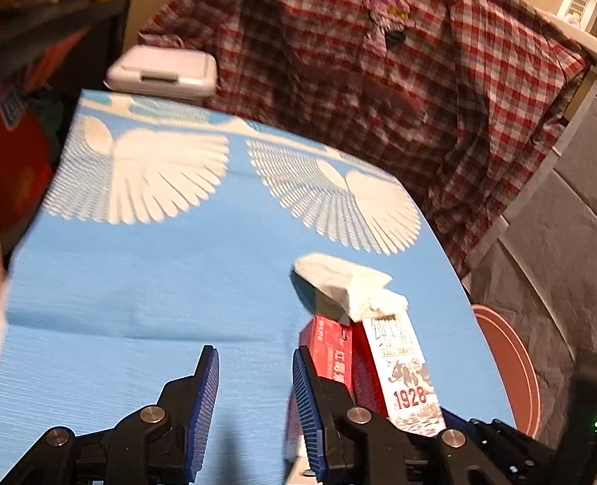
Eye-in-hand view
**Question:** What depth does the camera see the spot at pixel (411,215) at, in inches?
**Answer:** 17.9

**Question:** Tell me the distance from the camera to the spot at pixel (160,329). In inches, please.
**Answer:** 7.7

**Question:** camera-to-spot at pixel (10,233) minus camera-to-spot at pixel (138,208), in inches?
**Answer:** 2.0

